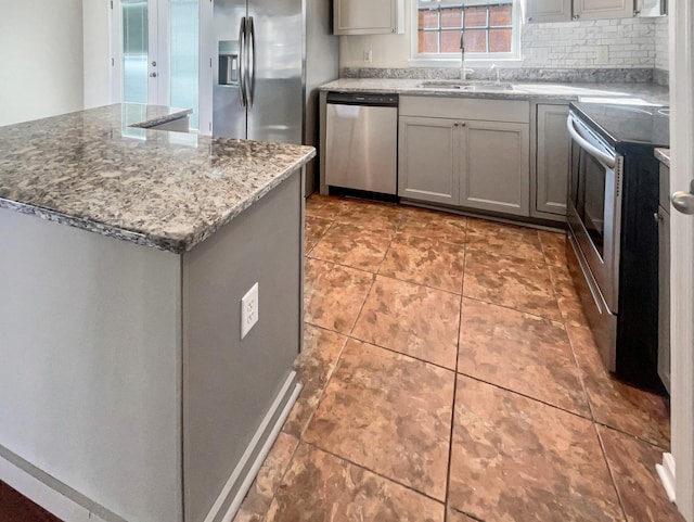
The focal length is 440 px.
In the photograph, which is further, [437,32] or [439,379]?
[437,32]

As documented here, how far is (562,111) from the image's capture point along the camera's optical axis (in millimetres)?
2900

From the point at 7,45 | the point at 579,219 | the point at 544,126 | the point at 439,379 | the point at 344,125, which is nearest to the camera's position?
the point at 439,379

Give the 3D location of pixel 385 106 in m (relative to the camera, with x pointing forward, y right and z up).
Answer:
(3.47, 0.30, 1.21)

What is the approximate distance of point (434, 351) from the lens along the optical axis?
185cm

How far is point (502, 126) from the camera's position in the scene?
3100mm

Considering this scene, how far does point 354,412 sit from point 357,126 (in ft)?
8.73

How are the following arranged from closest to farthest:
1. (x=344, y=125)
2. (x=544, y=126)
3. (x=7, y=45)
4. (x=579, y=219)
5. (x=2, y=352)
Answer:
(x=2, y=352) < (x=579, y=219) < (x=544, y=126) < (x=344, y=125) < (x=7, y=45)

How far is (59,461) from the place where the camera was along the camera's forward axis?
1.10 m

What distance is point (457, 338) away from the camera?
6.35ft

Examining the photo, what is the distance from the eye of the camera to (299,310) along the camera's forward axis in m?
1.54

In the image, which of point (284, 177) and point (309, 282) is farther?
point (309, 282)

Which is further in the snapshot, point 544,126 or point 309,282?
point 544,126

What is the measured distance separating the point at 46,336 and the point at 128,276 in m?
0.33

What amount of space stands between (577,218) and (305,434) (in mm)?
1794

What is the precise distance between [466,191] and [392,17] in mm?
1642

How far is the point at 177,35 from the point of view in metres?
4.93

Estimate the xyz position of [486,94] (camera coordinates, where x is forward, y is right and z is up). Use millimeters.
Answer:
(3076, 973, 1159)

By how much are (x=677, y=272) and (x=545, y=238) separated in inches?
83.6

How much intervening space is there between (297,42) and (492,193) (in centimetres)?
187

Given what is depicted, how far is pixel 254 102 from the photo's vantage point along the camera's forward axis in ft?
11.5

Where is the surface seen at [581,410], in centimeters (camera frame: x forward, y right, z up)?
(150, 80, -51)

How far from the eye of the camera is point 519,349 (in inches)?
72.8
